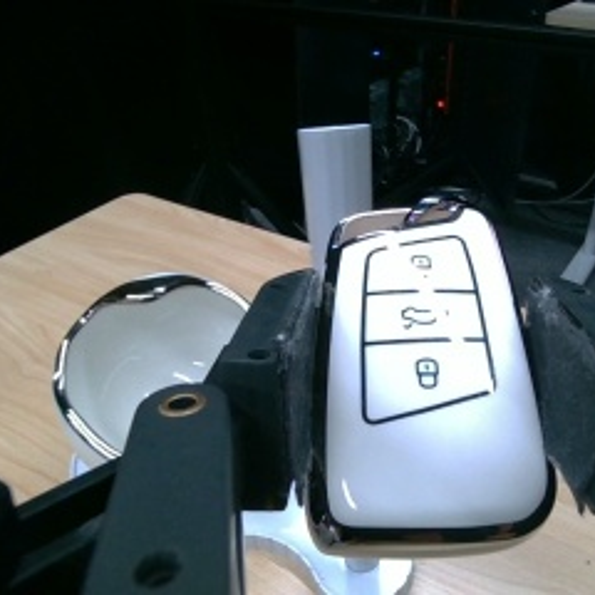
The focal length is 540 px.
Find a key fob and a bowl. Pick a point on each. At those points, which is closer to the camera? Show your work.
Key fob: pixel (432, 472), depth ≈ 7.5 cm
Bowl: pixel (145, 340), depth ≈ 35.0 cm
Compare the depths: 7.5 < 35.0
Closer to the camera: key fob
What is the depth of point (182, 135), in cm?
153.9
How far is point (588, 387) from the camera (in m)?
0.075
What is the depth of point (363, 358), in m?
0.085
